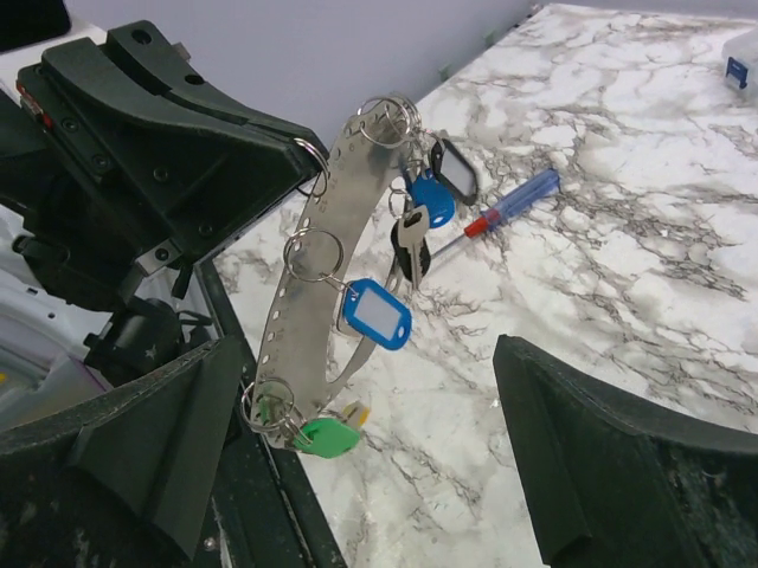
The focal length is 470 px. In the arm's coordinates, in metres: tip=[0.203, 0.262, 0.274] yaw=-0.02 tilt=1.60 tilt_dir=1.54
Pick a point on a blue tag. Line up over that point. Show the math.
Blue tag: at (372, 310)
Spot straight below the gripper: (520, 541)
Error right in the image ≈ -0.008 m
Error up in the image ≈ 0.035 m
Image right, in the arm's axes = (cos(yaw), sin(yaw)) = (cos(-0.02), sin(-0.02)) = (1.000, -0.020)
Image up, in the arm's axes = (-sin(yaw), cos(yaw)) = (0.020, 1.000)
Move = error right × image right + error up × image up = -0.008 × (1.000, -0.020) + 0.035 × (0.020, 1.000) = (-0.007, 0.035) m
Target = tip + move = (0.203, 0.262) + (-0.007, 0.035) = (0.196, 0.297) m
Length of the move = √((-0.007)² + 0.035²) = 0.036 m
Lined up before the move (within 0.02 m)? 0.036 ≥ 0.02, so no
